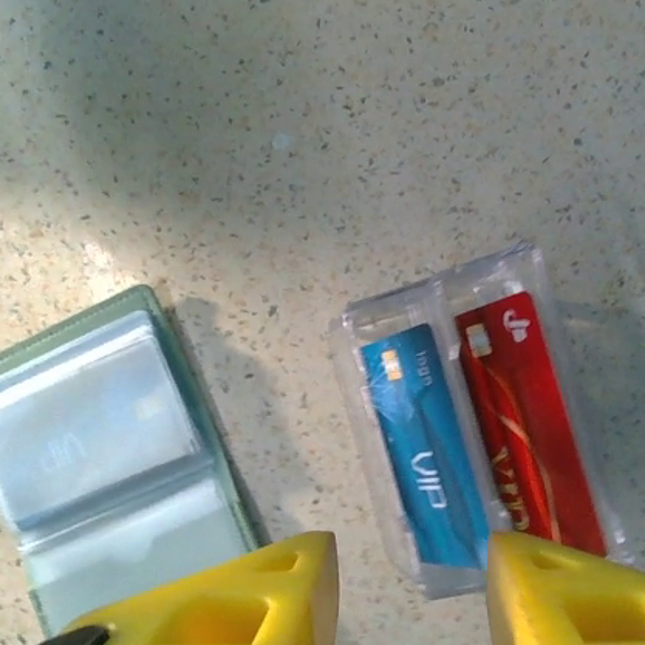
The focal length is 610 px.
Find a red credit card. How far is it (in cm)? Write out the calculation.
Position in the image: (509, 368)
Opposite edges: (486, 446), (568, 422)
Span in the image = √((568 - 486)² + (446 - 422)²) = 85 px
Actual span ≈ 2.7 cm
Depth = focal length · actual span / span in the image = 610 · 2.7 / 85 = 19.4 cm
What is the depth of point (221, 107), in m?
0.26
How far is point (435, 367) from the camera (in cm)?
20.6
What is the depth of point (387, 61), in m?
0.25
